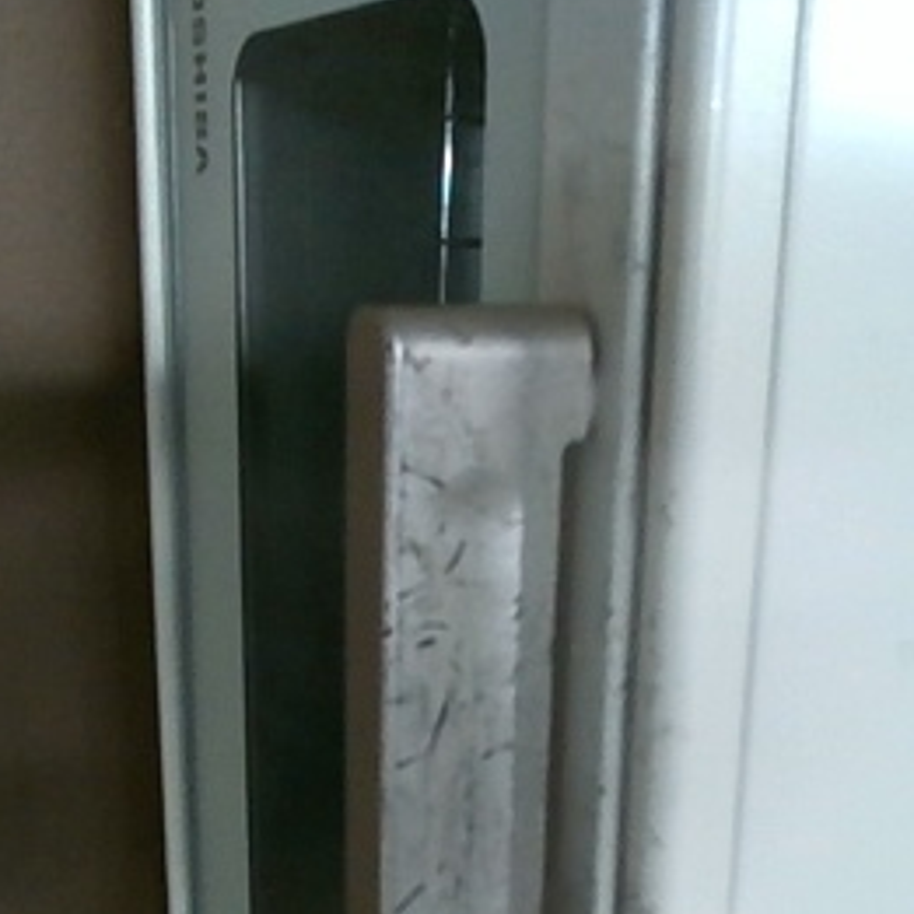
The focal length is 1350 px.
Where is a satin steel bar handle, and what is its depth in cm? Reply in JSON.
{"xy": [471, 397], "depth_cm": 14.9}
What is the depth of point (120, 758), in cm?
34.0
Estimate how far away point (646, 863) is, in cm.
16.7
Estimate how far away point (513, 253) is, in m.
0.17
